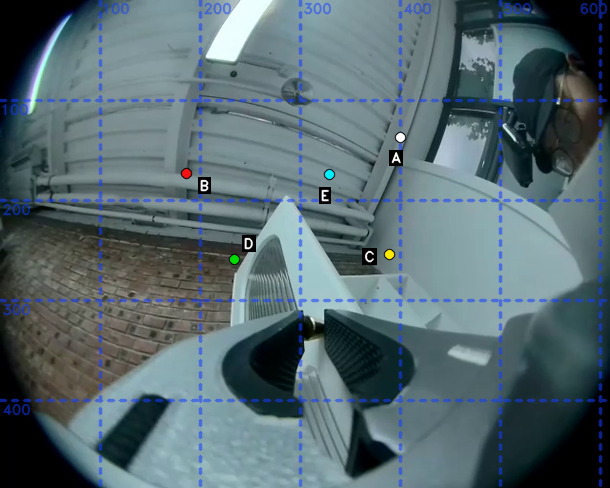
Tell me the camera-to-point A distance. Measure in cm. 106.5 cm
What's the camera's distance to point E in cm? 132.5 cm
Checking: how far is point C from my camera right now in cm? 130.0 cm
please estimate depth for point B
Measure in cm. 91.5 cm
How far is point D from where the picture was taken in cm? 91.3 cm
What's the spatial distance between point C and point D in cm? 135.7 cm
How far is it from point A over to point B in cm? 197.3 cm
